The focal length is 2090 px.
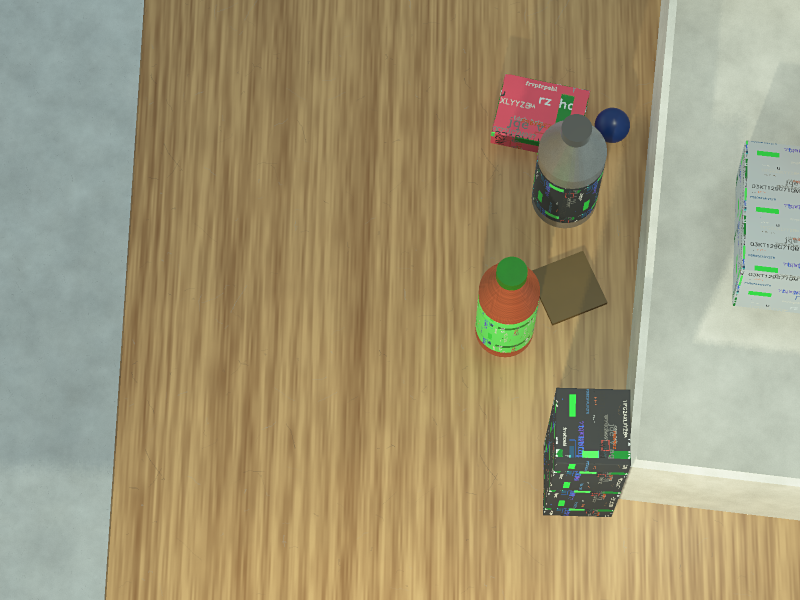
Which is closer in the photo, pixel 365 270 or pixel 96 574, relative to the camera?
pixel 365 270

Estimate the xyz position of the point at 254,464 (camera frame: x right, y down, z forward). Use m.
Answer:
(-0.147, 0.166, 2.109)

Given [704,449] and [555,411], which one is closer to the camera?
[555,411]

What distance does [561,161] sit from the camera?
6.787 ft

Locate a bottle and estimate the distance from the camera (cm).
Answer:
(568,172), 207.3 cm

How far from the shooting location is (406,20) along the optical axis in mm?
2280

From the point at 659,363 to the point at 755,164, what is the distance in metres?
0.227

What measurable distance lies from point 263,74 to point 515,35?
0.277 metres

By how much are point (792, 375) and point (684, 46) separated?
0.386m

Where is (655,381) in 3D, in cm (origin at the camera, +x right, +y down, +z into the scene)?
(26.1, 8.3, 213.5)

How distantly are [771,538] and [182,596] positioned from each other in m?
0.587

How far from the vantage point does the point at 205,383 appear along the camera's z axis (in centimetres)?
213.8

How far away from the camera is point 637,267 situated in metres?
2.172

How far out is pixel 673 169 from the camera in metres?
2.215

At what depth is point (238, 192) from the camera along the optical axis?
2211mm

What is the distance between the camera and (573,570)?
6.794 ft

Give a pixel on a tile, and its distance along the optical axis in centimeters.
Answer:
[569,288], 216.7 centimeters

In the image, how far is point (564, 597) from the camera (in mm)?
2061

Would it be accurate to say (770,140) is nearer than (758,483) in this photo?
No
